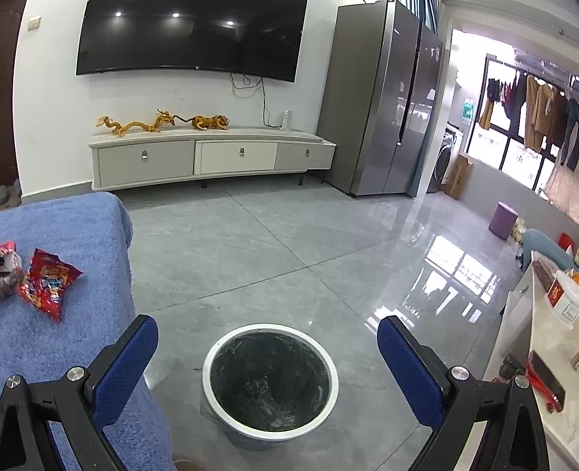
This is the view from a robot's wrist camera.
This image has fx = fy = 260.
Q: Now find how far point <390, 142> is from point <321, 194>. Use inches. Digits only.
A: 30.9
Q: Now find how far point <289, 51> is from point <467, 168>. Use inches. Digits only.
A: 118.1
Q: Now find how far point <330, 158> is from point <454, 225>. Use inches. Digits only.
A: 57.3
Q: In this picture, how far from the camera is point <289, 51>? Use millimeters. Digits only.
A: 1654
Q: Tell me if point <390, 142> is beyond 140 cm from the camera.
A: yes
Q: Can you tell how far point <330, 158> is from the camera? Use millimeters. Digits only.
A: 2179
